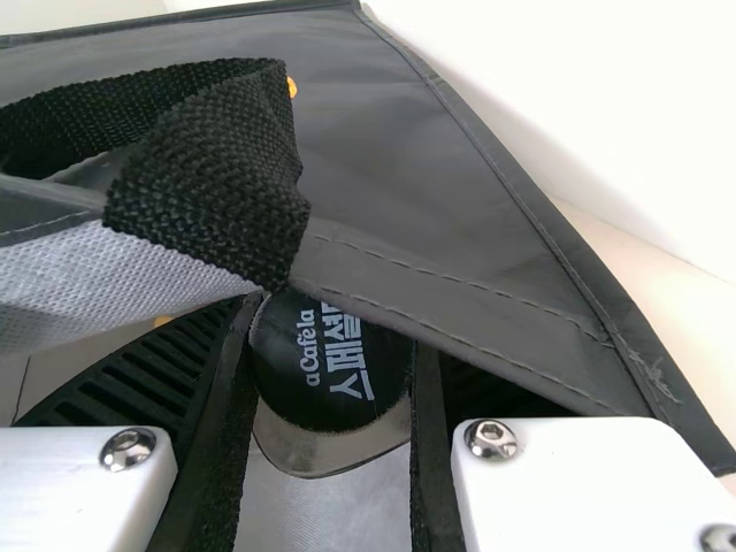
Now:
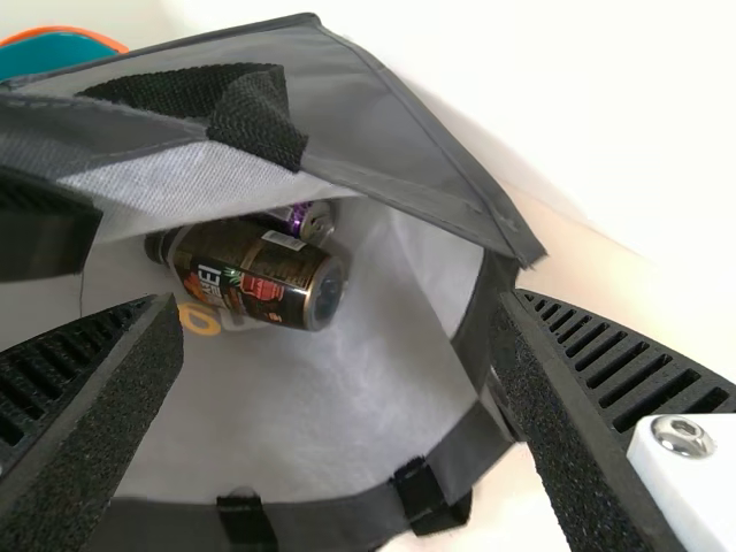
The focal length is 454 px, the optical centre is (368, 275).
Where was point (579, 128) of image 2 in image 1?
[663, 133]
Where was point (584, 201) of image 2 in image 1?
[665, 221]
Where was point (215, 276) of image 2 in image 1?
hidden
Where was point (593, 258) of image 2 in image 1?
[679, 291]
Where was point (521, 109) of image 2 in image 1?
[585, 112]
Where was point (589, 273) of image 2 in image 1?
[675, 310]
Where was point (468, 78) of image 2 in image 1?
[517, 77]
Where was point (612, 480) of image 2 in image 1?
on the gripper
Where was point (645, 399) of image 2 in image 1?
on the gripper
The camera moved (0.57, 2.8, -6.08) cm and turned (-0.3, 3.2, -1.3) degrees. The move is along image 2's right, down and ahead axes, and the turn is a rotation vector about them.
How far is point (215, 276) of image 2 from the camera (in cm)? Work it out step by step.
Same point in image 1: hidden, so can't triangulate
Estimated depth ≈ 34.0 cm
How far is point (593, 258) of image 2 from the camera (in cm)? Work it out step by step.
Same point in image 1: (679, 291)
Lens distortion: small
Without the rotation = (679, 291) rotated by (0.3, -3.2, 1.3) degrees = (643, 295)
Disparity in x = 643 - 593 = 50 px
Pixels from centre = 643 - 368 = 275 px
Depth = (focal length × move right - pixels from centre × move ahead) / disparity = (454 × 0.57 - 275 × (-6.08)) / 50 = (258.78 - (-1672)) / 50 = 1930.78 / 50 = 38.6 cm
